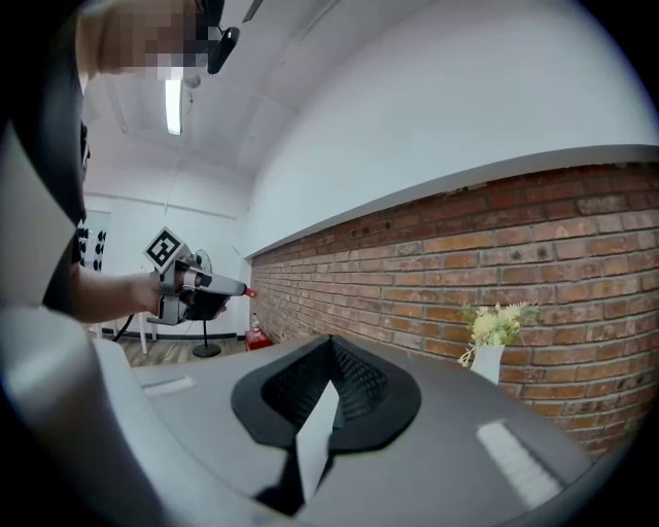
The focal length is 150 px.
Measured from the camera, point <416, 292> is 0.52 metres away.
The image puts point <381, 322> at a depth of 0.61 metres.
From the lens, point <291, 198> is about 1.11 metres away.
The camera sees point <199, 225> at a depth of 2.03 metres.
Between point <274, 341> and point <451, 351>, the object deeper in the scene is point <274, 341>.
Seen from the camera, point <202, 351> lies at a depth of 1.56 metres.
